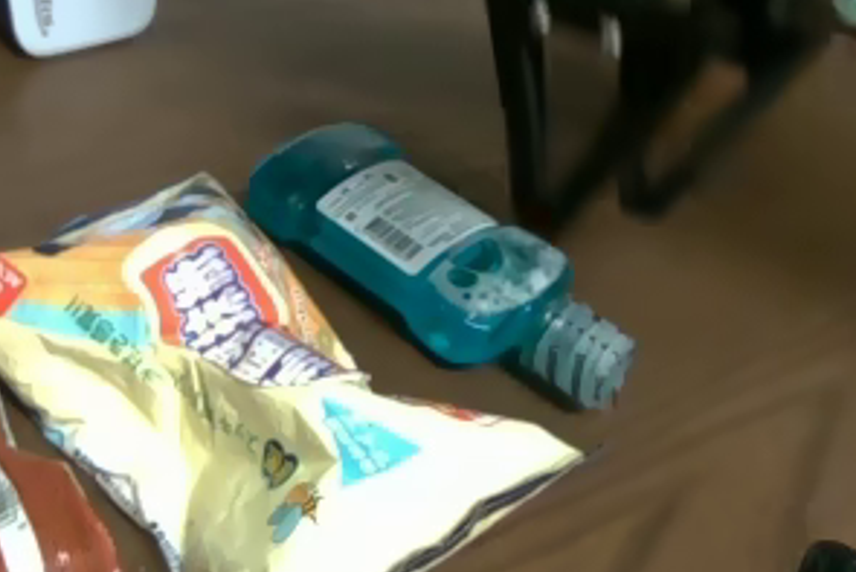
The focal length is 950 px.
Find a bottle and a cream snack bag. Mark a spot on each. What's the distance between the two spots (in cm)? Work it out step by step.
Bottle: pixel (465, 274), depth ≈ 36.5 cm
Cream snack bag: pixel (309, 486), depth ≈ 24.4 cm
Offset across the image ≈ 7.9 cm
Depth offset = 36.5 − 24.4 = 12.1 cm
Straight-line distance = √(offset across the image² + depth offset²) = √(7.9² + 12.1²) = 14.5 cm
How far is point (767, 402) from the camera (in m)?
0.389
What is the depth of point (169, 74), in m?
0.527
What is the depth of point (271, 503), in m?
0.250
